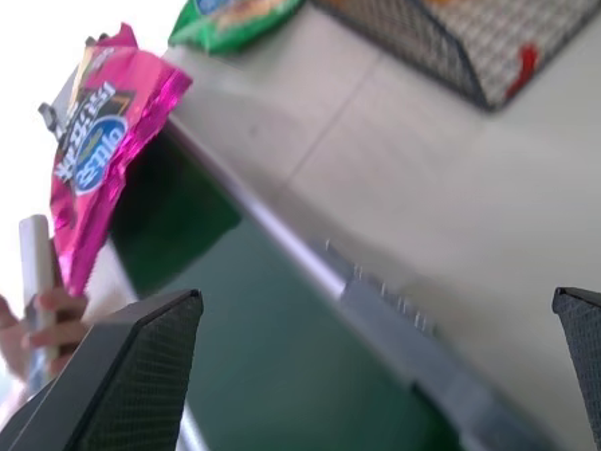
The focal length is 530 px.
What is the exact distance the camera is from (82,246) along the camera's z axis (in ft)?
1.22

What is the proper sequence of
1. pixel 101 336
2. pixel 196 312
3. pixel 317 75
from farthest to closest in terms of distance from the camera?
pixel 317 75 > pixel 196 312 > pixel 101 336

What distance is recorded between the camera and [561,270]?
0.21 m

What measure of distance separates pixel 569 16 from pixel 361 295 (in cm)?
19.9

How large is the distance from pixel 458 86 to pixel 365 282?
16.3 centimetres

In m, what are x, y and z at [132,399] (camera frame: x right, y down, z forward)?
(-0.023, 0.023, 0.070)

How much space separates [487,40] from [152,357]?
0.29 metres

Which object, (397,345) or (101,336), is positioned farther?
(397,345)

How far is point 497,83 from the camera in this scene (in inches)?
10.98

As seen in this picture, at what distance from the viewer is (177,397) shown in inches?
3.44

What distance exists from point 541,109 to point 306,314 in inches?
6.17

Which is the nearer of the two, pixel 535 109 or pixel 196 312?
pixel 196 312

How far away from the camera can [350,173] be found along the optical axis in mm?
327

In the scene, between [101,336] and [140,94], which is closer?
[101,336]

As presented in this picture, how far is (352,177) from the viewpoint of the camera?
324 millimetres

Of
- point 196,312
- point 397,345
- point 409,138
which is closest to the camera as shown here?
point 196,312

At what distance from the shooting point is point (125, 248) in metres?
0.32

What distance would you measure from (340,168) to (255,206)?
0.10m

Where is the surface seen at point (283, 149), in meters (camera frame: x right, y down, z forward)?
(-0.012, -0.055, 0.391)

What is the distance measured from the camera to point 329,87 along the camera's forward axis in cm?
39.0

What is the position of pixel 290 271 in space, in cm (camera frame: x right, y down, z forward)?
(-0.4, 1.9, 21.6)

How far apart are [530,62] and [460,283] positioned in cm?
12.7

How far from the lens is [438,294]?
9.47 inches
